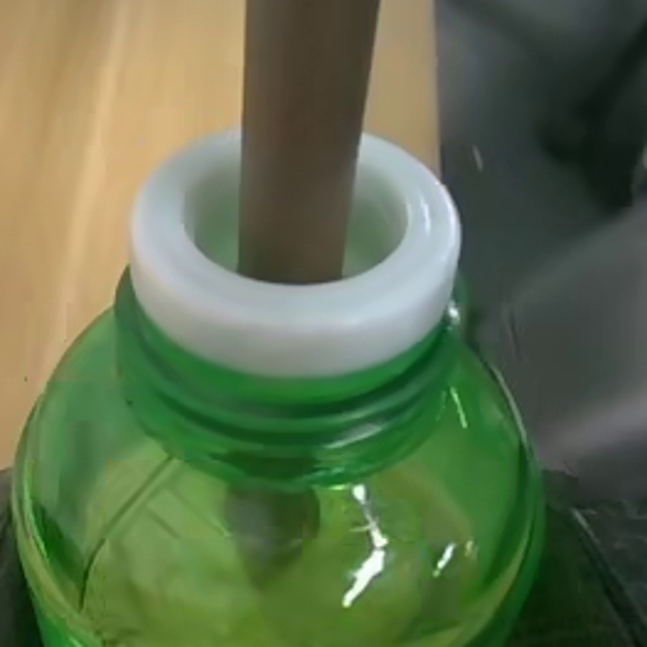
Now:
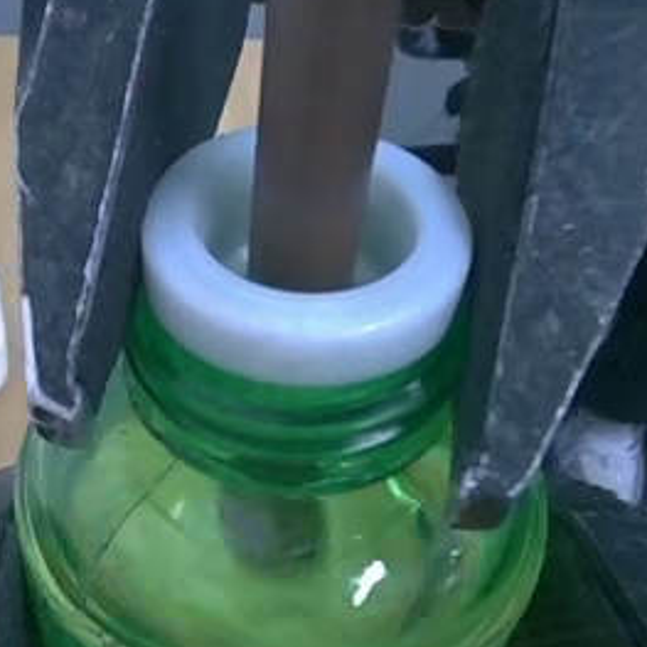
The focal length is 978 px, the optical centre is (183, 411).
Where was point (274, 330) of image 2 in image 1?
moved
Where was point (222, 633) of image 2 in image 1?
moved
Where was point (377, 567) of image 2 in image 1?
moved
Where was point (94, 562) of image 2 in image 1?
moved
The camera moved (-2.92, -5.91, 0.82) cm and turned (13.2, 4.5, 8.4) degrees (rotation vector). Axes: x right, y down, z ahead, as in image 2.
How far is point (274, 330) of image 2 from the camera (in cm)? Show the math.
Same point in image 1: it moved, so can't triangulate
Estimated depth: about 5.7 cm
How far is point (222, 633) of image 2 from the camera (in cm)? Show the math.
Same point in image 1: it moved, so can't triangulate
Estimated depth: about 6.7 cm
